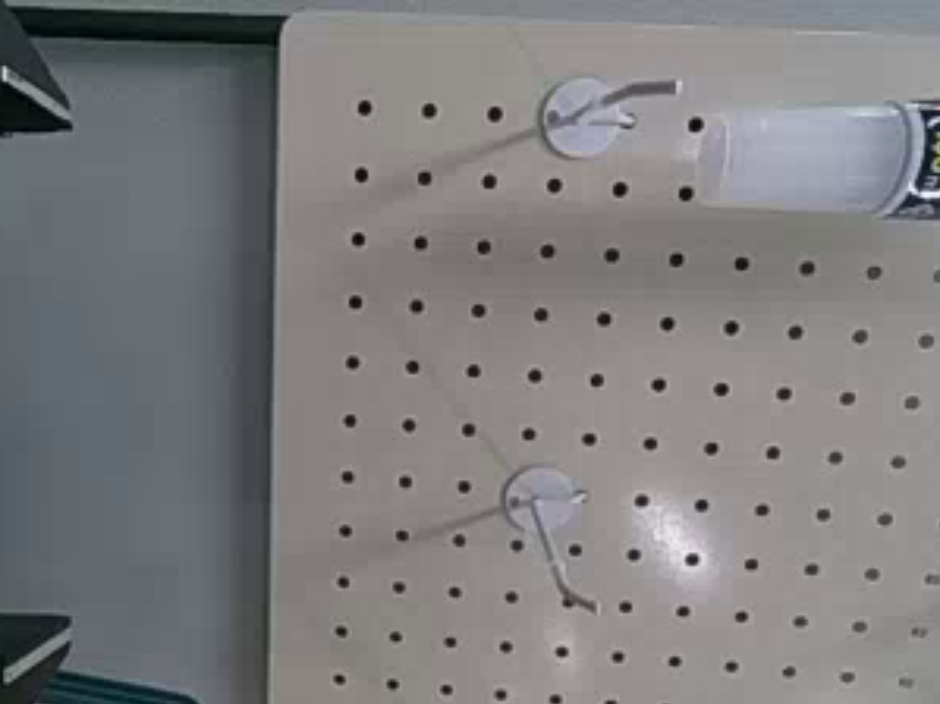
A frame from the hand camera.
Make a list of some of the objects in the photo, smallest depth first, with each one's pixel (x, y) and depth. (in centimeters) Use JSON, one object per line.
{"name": "white metal hook", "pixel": [583, 117], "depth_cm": 29.3}
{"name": "white metal hook", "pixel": [539, 501], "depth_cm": 33.1}

